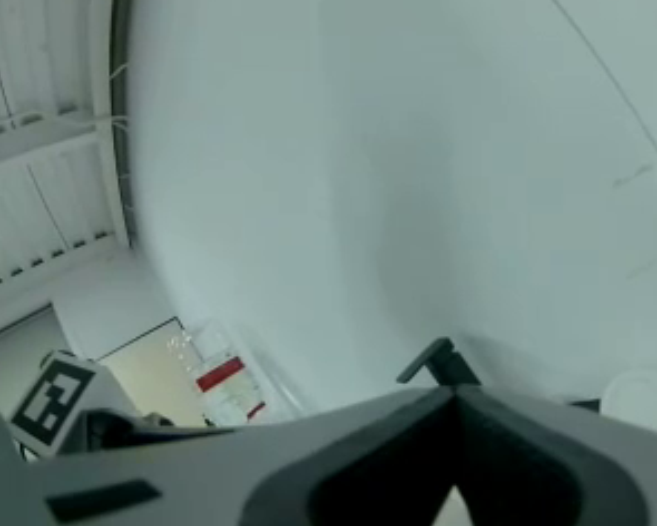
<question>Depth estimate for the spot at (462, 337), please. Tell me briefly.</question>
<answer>Roughly 494 millimetres from the viewpoint.</answer>
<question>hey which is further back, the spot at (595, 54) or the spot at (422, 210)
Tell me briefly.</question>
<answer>The spot at (422, 210) is the farther one.</answer>
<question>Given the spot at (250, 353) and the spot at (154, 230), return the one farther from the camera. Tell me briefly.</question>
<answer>The spot at (154, 230) is further away.</answer>
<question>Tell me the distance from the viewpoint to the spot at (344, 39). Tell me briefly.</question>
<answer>That's 431 millimetres.</answer>
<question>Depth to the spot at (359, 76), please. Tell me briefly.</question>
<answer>The spot at (359, 76) sits about 438 millimetres away.</answer>
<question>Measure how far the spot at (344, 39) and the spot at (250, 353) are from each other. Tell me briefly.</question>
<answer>approx 1407 millimetres</answer>
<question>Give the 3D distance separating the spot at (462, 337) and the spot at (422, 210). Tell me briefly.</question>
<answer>Best guess: 211 millimetres.</answer>
